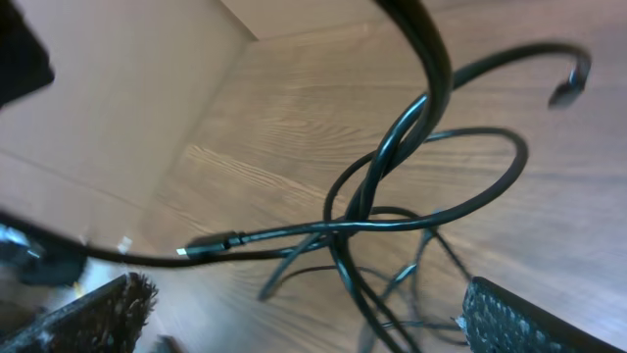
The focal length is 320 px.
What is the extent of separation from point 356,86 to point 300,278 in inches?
14.13

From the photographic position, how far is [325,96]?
0.643 m

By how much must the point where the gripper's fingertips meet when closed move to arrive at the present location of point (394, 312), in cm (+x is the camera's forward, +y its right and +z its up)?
(27.8, 9.8, -12.6)

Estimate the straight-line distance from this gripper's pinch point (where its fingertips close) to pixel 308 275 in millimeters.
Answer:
393

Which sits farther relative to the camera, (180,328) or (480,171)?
(180,328)

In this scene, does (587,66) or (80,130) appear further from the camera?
(80,130)

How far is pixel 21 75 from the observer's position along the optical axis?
0.109 meters

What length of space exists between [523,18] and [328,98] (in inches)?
13.08

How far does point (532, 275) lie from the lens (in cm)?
31.0

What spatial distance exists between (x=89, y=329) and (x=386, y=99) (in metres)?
0.526

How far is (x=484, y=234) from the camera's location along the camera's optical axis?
352 mm

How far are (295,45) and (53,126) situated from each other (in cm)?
61.4

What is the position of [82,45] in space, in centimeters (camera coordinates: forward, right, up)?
(74.9, -54.3, 30.7)

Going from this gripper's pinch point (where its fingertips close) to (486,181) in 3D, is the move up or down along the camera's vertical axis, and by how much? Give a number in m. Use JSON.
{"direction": "up", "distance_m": 0.027}

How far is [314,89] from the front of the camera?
675mm

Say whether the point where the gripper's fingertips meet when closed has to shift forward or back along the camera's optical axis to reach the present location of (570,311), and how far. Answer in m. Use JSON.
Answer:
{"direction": "forward", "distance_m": 0.187}

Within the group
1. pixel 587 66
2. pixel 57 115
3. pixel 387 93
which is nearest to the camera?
pixel 587 66

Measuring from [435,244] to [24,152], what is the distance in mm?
887

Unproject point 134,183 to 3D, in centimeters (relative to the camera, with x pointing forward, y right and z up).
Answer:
(89.1, -49.6, -2.5)

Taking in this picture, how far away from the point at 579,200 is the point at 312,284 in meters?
0.331

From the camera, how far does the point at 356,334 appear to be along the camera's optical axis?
38.8 cm

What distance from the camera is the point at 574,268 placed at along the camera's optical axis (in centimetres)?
29.3

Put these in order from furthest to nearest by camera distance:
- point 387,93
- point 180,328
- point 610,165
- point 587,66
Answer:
point 180,328, point 387,93, point 587,66, point 610,165

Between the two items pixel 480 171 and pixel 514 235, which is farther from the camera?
pixel 480 171

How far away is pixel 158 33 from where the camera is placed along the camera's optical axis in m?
0.847

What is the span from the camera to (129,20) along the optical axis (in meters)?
0.799

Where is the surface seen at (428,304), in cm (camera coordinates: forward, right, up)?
(35.4, 13.2, -14.5)
